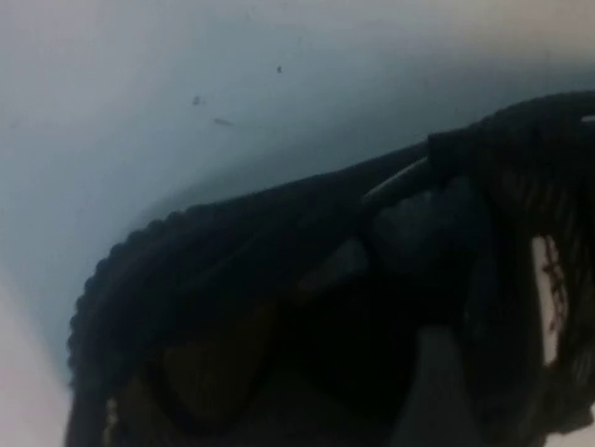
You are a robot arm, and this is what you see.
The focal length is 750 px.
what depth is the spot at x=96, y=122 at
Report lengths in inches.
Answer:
10.8 inches
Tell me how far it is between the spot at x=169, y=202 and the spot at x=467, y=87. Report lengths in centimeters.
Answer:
11.7 centimeters
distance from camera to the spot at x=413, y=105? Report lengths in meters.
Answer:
0.278 meters
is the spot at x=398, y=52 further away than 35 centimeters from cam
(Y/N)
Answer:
N
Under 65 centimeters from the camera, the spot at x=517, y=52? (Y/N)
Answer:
Y
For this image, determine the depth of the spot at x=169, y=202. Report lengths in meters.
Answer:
0.271 meters
